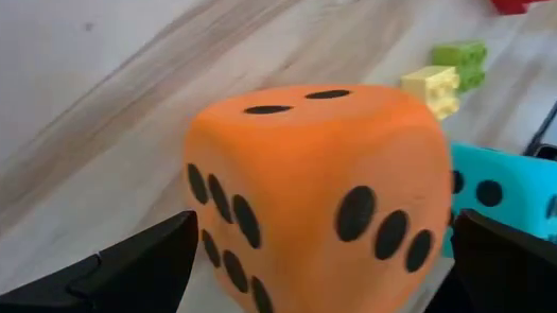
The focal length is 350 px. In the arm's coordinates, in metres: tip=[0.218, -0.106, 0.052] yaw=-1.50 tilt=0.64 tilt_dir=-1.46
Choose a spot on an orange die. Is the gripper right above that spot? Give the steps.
Orange die: at (315, 208)
Going straight down, the gripper lands at: (324, 223)
Offset right in the picture ≈ -0.013 m
Offset up in the picture ≈ 0.013 m
Picture right, in the arm's axes = (cos(yaw), sin(yaw)) = (cos(-1.50), sin(-1.50)) = (0.071, -0.997)
Picture up, in the arm's axes = (-sin(yaw), cos(yaw)) = (0.997, 0.071)
Move = offset right × picture right + offset up × picture up = -0.013 × (0.071, -0.997) + 0.013 × (0.997, 0.071) = (0.012, 0.014) m
Target = tip + move = (0.218, -0.106) + (0.012, 0.014) = (0.230, -0.092) m
Length of the move = √(0.012² + 0.014²) = 0.018 m
Lined up (within 0.02 m)? 0.018 < 0.02, so yes
